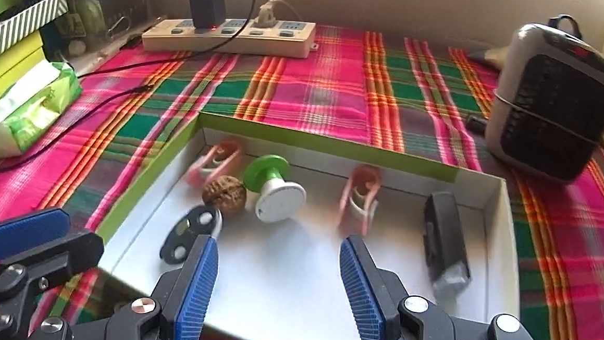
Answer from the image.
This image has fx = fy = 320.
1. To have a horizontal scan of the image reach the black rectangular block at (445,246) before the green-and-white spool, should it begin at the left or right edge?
right
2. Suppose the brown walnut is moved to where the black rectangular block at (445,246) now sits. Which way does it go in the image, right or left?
right
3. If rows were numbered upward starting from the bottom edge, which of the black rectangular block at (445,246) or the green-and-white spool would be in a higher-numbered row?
the green-and-white spool
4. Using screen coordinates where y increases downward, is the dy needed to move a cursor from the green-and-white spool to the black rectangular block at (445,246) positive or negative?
positive
